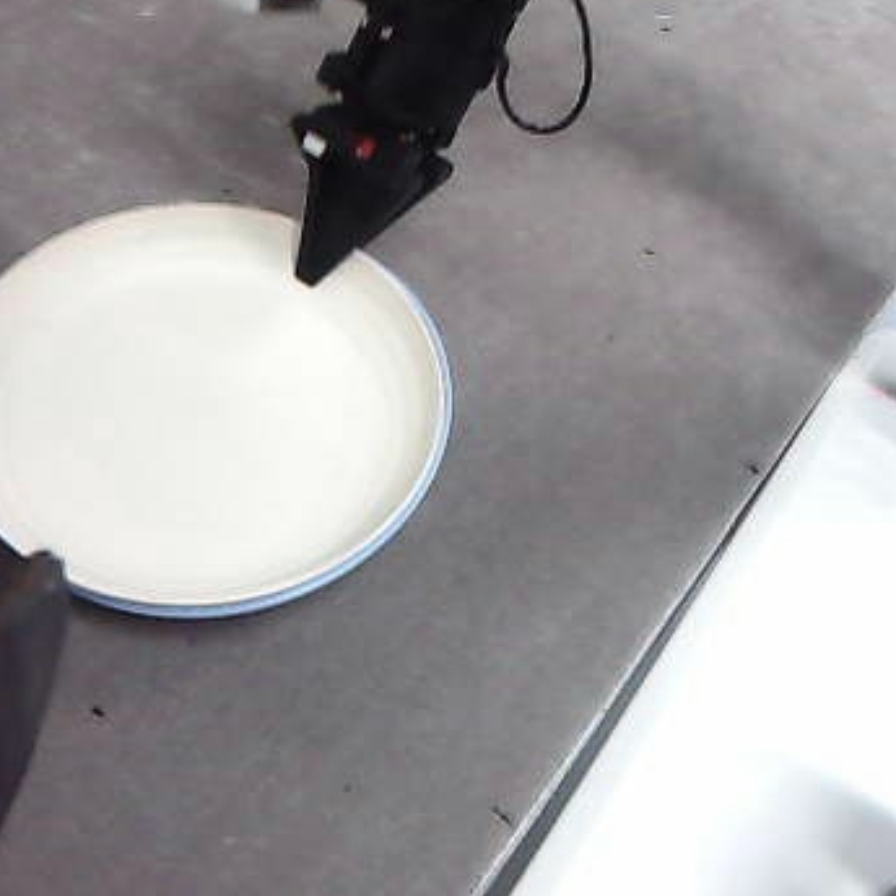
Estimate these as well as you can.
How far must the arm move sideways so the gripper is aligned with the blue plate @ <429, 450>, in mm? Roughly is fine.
left 37 millimetres

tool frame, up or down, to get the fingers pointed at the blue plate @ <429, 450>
down

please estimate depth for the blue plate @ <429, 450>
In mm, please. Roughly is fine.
546 millimetres

